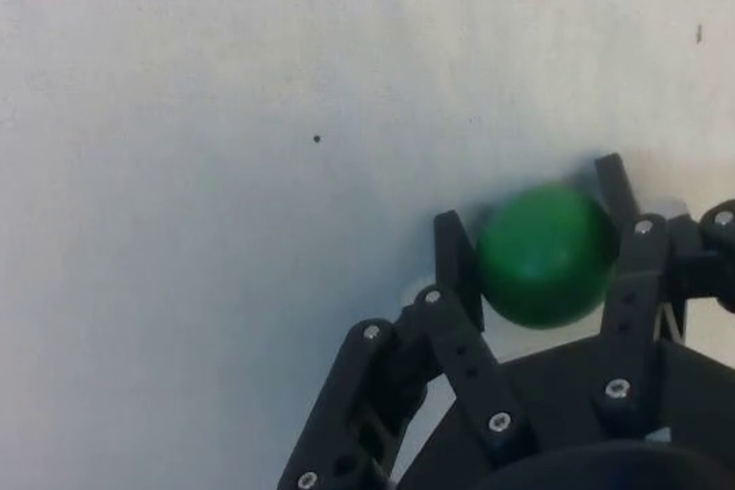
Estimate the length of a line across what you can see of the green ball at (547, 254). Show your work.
Real span ≈ 4.3 cm
Edge pixels: (529, 188), (566, 324)
Span in the image = √((566 − 529)² + (324 − 188)²) = 141 px
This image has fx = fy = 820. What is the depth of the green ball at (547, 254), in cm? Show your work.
Depth = focal length × real span / span in the image = 820 × 4.3 / 141 = 25.0 cm
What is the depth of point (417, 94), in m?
0.243
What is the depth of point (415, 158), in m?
0.256
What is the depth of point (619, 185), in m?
0.245
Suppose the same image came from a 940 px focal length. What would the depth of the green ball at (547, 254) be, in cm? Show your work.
Depth = focal length × real span / span in the image = 940 × 4.3 / 141 = 28.7 cm
